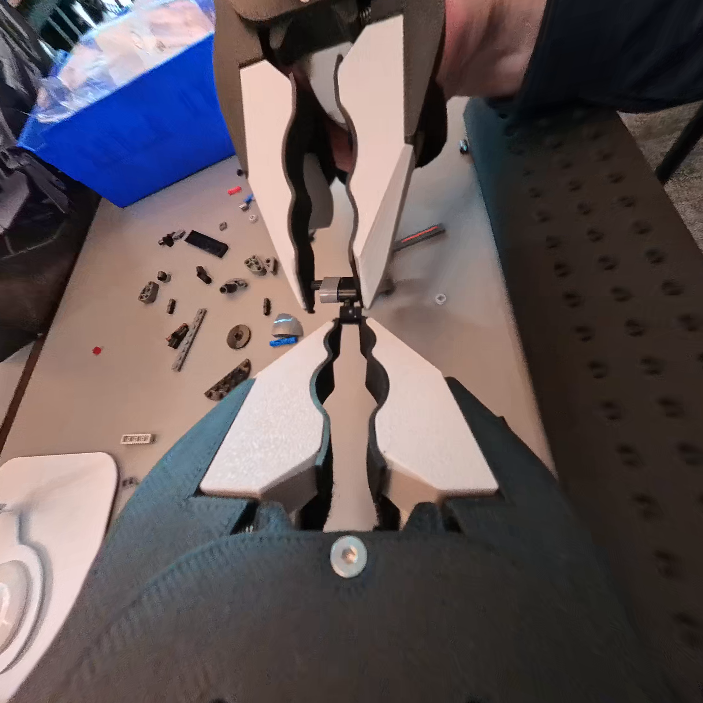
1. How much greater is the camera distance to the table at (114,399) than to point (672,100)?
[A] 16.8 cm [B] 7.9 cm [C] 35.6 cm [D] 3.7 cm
[B] 7.9 cm
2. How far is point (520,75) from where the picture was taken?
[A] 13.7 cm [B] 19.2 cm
[B] 19.2 cm
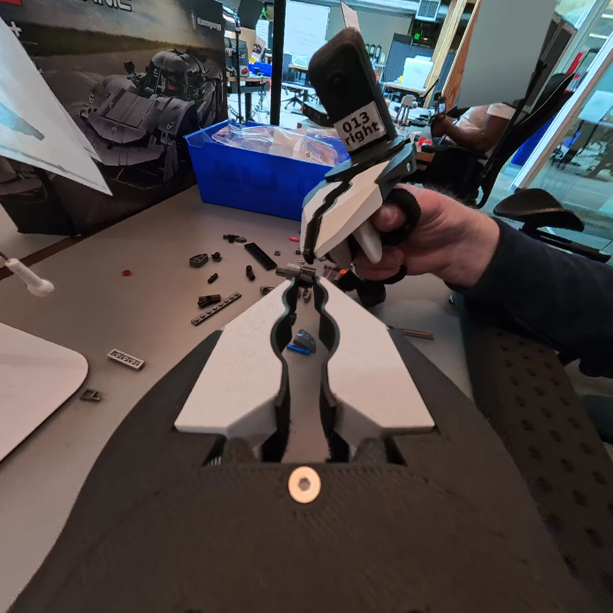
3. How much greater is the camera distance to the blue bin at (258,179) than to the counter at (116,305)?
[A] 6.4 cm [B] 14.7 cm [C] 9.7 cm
[B] 14.7 cm
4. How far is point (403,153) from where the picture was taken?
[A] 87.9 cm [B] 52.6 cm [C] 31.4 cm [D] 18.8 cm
[D] 18.8 cm
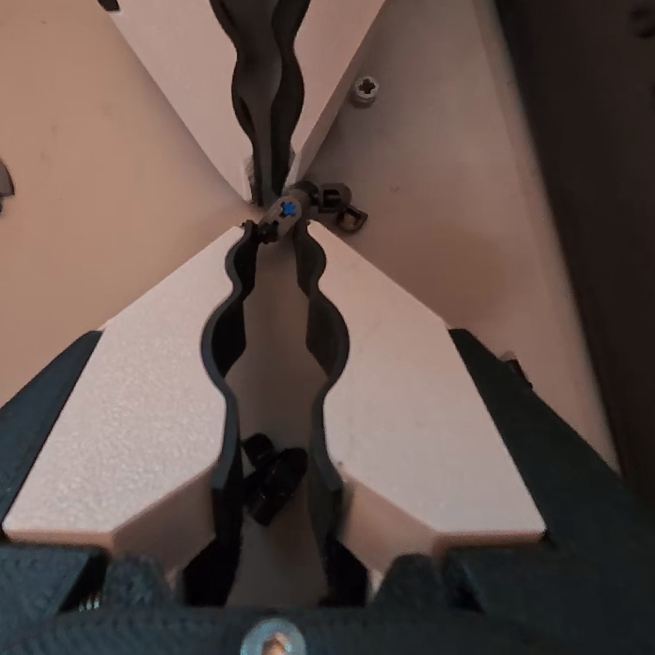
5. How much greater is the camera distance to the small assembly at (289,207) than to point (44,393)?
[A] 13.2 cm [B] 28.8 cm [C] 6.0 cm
[C] 6.0 cm
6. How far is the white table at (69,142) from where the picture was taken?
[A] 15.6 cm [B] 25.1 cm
[A] 15.6 cm
